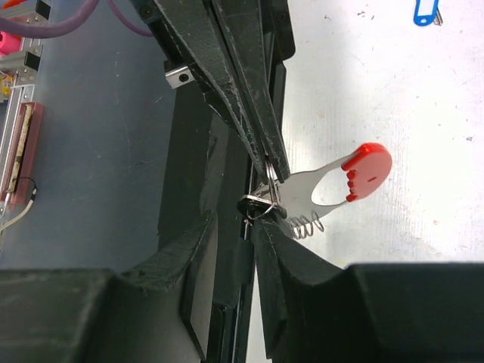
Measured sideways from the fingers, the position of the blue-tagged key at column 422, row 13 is 8.5 inches to the right.
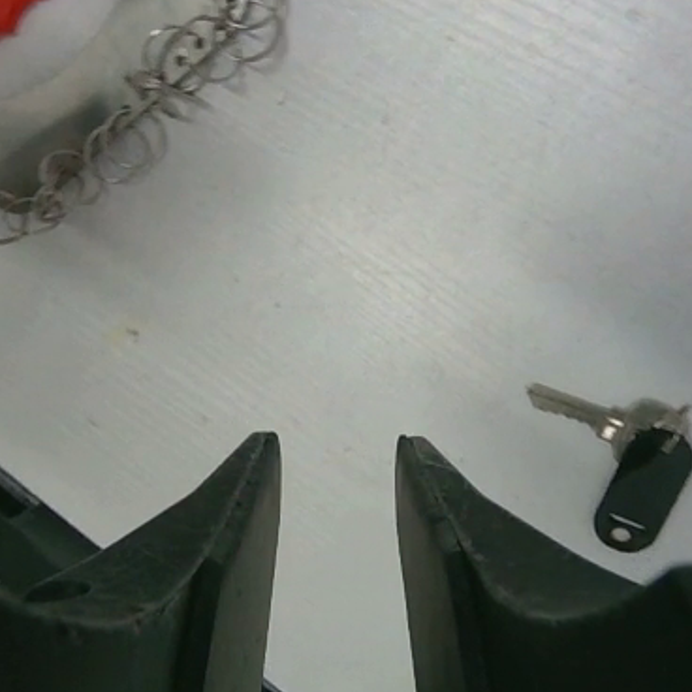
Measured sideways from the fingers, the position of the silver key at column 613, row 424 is 3.6 inches to the right.
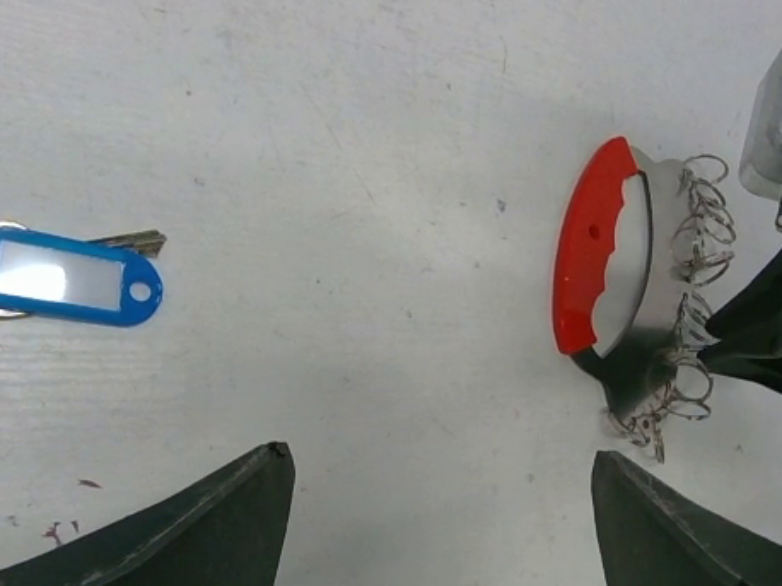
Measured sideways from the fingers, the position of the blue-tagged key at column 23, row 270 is 4.4 inches to the left.
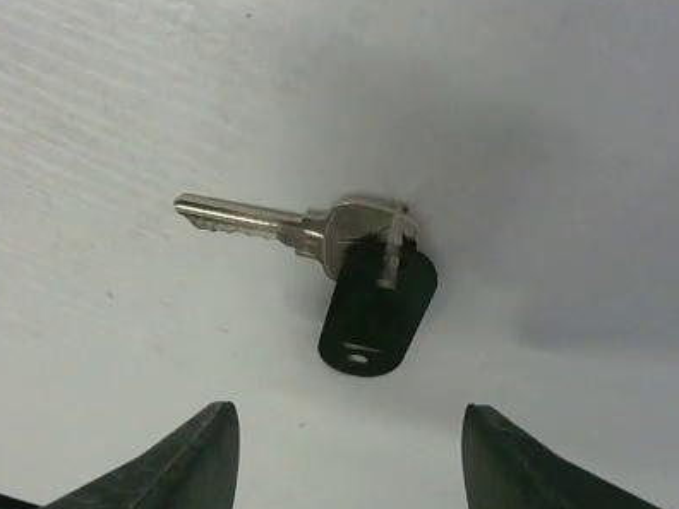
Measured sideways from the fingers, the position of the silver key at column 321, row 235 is 0.2 inches to the left.
